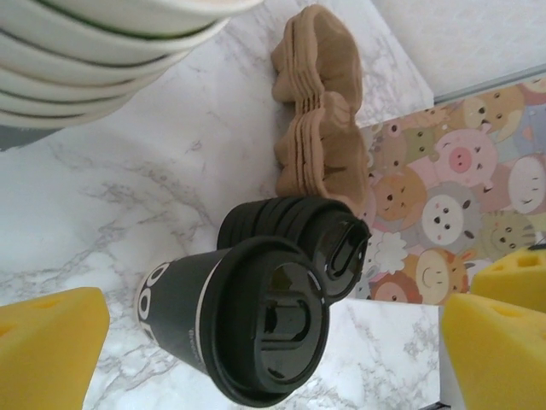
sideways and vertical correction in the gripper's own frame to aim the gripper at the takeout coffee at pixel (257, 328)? 8 millimeters left; 49 millimeters down.
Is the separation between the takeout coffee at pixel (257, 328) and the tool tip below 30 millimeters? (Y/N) N.
